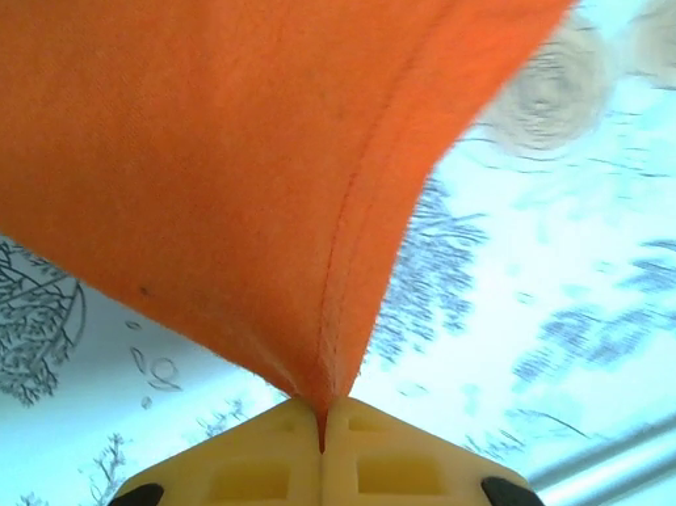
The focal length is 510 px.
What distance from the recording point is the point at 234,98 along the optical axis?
0.108 meters

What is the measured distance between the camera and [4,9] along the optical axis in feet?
0.308

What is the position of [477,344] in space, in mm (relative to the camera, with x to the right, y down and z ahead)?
(38, 25, 143)

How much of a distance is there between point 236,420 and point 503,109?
104 mm

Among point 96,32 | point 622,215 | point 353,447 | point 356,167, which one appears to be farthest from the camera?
point 622,215

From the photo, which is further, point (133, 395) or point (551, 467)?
point (551, 467)

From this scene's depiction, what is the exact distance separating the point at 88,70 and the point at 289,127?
4.3 centimetres

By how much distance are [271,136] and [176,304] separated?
4.5cm

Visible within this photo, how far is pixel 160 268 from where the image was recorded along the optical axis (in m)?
0.115

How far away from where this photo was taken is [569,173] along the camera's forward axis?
13.6 cm

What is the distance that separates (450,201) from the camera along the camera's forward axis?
5.12 inches

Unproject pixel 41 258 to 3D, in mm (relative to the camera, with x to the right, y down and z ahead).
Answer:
(-66, 1, 110)

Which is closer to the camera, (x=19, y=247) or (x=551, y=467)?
(x=19, y=247)

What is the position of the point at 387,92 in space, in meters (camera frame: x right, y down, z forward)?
(0.011, -0.037, 0.117)

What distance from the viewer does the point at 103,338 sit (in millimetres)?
118

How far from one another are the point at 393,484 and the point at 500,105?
3.67 inches

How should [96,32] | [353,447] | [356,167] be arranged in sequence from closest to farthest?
[353,447] → [96,32] → [356,167]

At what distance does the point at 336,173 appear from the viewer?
118mm

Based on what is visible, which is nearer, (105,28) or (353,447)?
(353,447)

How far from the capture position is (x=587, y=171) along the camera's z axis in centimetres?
13.7

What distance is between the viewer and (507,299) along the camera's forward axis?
5.59 inches

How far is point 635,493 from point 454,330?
0.094 m

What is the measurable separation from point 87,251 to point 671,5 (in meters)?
0.155
